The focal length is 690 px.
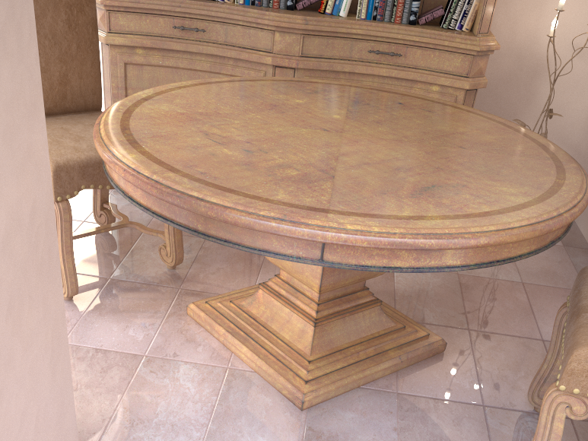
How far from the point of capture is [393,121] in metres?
2.48

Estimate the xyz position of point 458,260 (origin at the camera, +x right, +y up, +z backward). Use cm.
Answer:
(40, -10, -170)

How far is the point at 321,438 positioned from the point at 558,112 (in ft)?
8.13

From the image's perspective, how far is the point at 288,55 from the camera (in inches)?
137

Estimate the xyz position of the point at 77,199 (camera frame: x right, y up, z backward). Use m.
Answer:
(-1.07, 0.10, -3.51)

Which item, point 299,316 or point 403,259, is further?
point 299,316

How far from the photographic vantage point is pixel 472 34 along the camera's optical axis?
3.43 metres

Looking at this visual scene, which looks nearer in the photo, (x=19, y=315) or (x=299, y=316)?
(x=19, y=315)

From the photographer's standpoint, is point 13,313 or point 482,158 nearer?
point 13,313

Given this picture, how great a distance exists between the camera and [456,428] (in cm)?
212

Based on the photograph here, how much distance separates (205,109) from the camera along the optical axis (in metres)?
2.37

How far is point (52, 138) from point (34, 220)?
1265mm

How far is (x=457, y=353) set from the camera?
8.33 feet

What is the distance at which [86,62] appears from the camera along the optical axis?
9.48 ft

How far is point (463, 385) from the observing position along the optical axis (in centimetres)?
235

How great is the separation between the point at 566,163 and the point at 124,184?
1.33 m

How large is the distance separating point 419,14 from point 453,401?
6.86 ft

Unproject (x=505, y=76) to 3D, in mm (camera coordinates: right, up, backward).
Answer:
(1060, 696, -3744)

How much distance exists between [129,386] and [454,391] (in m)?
1.09

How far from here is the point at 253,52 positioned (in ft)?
11.5

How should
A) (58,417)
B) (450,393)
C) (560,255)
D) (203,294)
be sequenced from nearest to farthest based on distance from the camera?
(58,417) → (450,393) → (203,294) → (560,255)

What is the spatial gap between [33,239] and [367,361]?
4.26 feet

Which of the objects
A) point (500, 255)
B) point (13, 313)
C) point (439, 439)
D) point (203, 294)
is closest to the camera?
point (13, 313)
